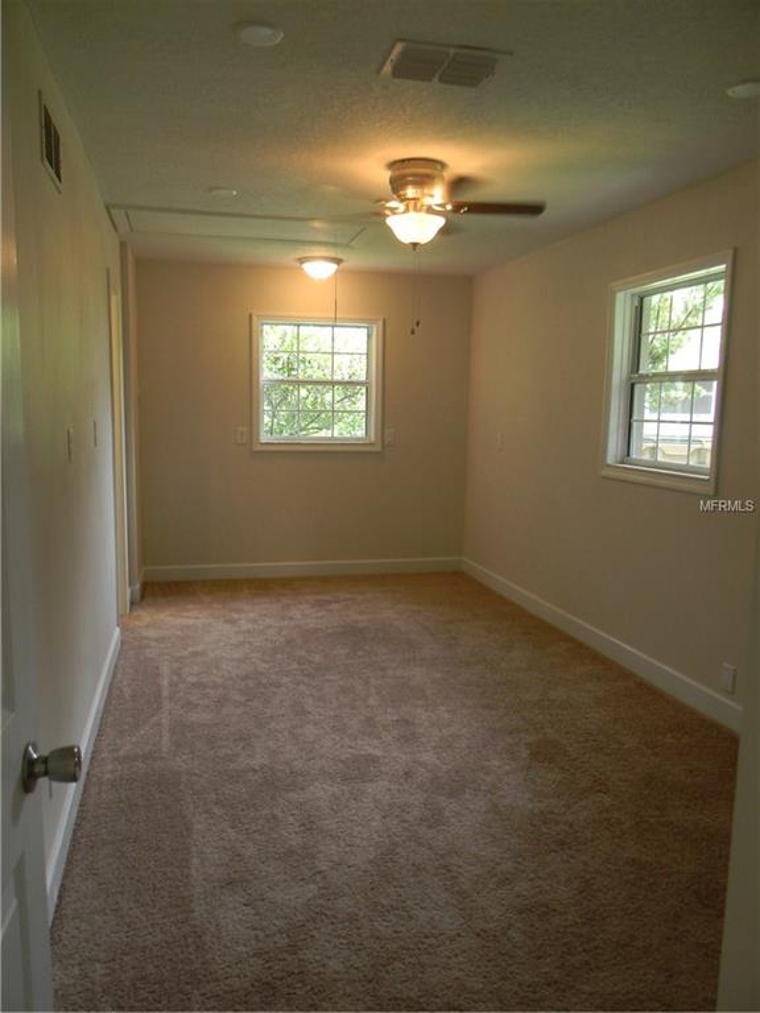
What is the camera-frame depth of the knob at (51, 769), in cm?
108.0
